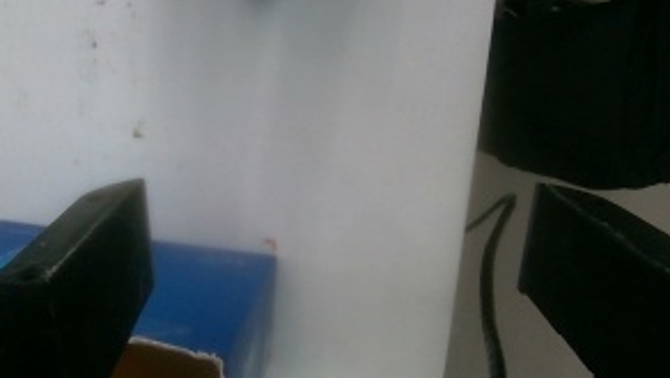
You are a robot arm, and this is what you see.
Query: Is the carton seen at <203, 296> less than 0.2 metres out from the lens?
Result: No
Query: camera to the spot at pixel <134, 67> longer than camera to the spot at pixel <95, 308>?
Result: Yes
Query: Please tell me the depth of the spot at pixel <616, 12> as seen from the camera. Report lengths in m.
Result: 0.481 metres
